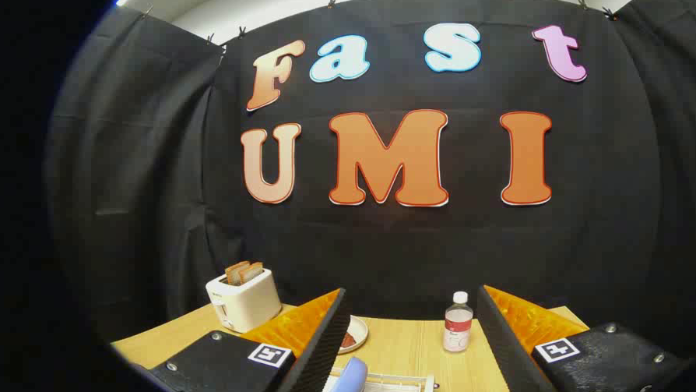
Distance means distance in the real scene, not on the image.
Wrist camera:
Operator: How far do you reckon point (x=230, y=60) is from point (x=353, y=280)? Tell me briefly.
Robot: About 113.3 centimetres apart.
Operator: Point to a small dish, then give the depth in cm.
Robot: (x=357, y=332), 55.6 centimetres
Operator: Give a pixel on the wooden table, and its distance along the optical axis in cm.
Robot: (x=402, y=348), 48.0 centimetres
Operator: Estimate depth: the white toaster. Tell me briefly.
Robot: The camera is 53.5 centimetres from the white toaster.
